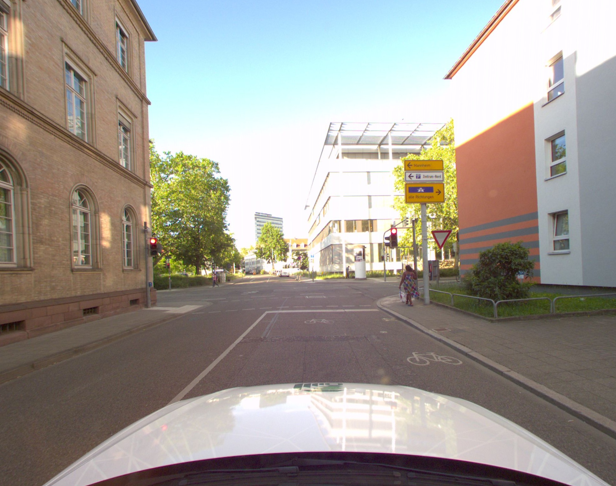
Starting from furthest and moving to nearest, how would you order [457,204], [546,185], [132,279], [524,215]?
[457,204]
[132,279]
[524,215]
[546,185]

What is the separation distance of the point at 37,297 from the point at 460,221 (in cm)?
1833

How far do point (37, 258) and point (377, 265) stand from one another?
4328 centimetres

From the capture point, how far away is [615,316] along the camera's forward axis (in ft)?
22.2

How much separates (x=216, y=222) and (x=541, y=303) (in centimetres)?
3306

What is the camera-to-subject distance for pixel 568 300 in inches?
314

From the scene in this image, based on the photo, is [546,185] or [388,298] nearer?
[546,185]

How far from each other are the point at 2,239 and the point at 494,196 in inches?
700

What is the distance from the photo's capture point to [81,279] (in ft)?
32.5

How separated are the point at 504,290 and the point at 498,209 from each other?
7.18 metres

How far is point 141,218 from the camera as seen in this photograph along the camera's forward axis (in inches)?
572

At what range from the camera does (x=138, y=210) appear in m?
14.3

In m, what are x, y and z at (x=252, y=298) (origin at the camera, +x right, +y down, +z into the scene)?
(-3.14, 3.16, 16.99)

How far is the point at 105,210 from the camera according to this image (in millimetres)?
11655

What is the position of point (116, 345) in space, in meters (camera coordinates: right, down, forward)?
(-4.58, 2.45, 7.13)

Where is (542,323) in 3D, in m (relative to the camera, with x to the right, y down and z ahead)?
(5.45, 1.85, 6.73)

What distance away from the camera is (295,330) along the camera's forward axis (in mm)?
7474

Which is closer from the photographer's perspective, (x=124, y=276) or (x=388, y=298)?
(x=124, y=276)

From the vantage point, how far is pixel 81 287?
32.6ft

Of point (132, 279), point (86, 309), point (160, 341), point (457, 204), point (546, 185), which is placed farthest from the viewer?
point (457, 204)

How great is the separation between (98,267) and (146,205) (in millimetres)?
4913

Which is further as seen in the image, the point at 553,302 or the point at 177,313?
the point at 177,313

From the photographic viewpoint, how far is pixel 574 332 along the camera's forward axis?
5709 millimetres
